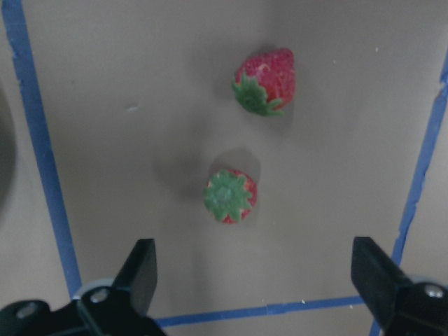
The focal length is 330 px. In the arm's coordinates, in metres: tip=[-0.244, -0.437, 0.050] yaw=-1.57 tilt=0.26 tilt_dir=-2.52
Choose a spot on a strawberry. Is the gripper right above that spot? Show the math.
Strawberry: pixel (263, 84)
Where the gripper would land: (243, 217)
Gap right in the picture ≈ 0.010 m
Gap up in the picture ≈ 0.073 m
Picture right, in the arm's axes = (cos(yaw), sin(yaw)) = (cos(-1.57), sin(-1.57)) = (0.001, -1.000)
Picture up, in the arm's axes = (-sin(yaw), cos(yaw)) = (1.000, 0.001)
Move = gap right * picture right + gap up * picture up = 0.010 * (0.001, -1.000) + 0.073 * (1.000, 0.001) = (0.073, -0.010) m
Goal = tip + move = (-0.244, -0.437) + (0.073, -0.010) = (-0.171, -0.447) m
Distance to move = sqrt(0.073^2 + (-0.010)^2) = 0.074 m
Lined up (within 0.02 m)? 0.074 >= 0.02, so no
